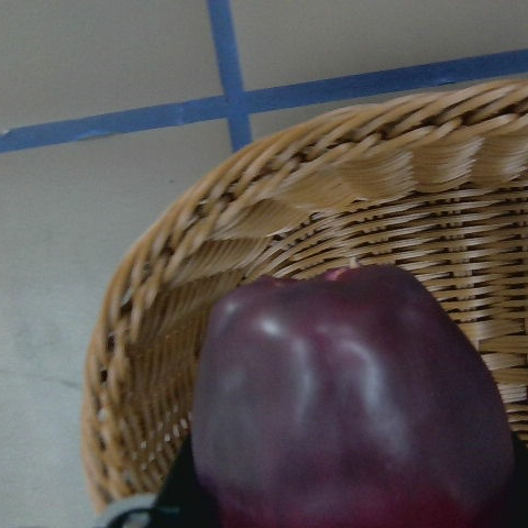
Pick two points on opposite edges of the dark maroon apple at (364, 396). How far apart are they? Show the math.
Physical span ≈ 8.0 cm
Edges: (195, 396), (499, 396)
Apparent span = 499 - 195 = 304 px
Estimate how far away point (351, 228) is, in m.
0.232
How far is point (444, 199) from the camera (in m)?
0.230
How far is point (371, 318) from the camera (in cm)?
13.0
